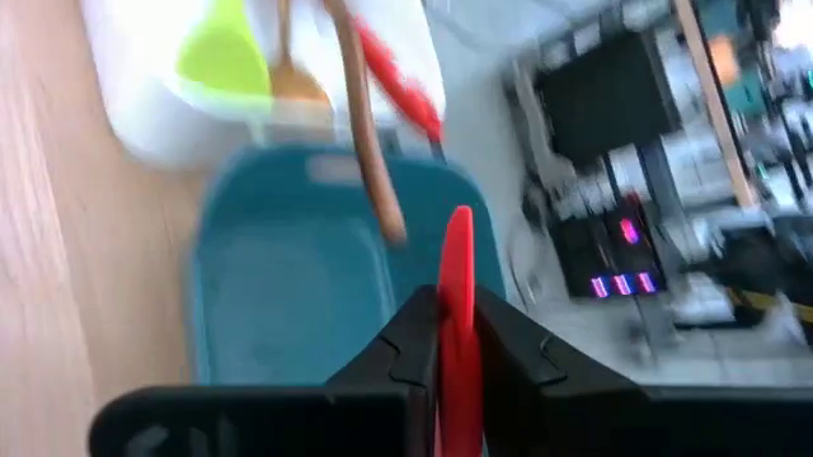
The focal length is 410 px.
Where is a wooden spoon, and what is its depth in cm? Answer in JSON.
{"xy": [297, 86], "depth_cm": 22.0}
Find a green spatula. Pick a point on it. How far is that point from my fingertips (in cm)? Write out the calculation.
Where the fingertips would meet: at (449, 302), depth ~ 10.9 cm
Green spatula: at (221, 61), depth ~ 18.7 cm
Forward = object depth - fingertip depth = 18.7 - 10.9 = 7.8 cm
Right of the fingertips ~ -9.6 cm
Down from the fingertips ~ -9.7 cm
Distance = sqrt(forward**2 + right**2 + down**2) = sqrt(7.8**2 + (-9.6)**2 + (-9.7)**2) = 15.7 cm
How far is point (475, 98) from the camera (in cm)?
199.8
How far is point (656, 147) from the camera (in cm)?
195.1
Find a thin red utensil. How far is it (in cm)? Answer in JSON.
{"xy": [461, 370], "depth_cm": 7.9}
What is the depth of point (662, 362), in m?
2.742
